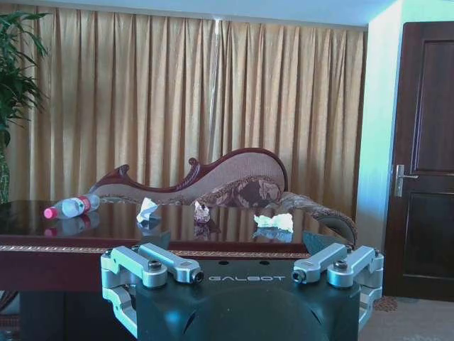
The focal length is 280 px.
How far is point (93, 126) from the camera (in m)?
2.774
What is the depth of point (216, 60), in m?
2.790
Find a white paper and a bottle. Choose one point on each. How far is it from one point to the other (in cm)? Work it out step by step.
White paper: pixel (282, 222), depth ≈ 88.1 cm
Bottle: pixel (72, 207), depth ≈ 87.2 cm
Difference in the image plane ≈ 66.8 cm
Depth difference = 88.1 - 87.2 = 0.9 cm
Straight-line distance = sqrt(difference in the image plane^2 + depth difference^2) = sqrt(66.8^2 + 0.9^2) = 66.8 cm
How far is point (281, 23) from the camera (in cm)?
281.0
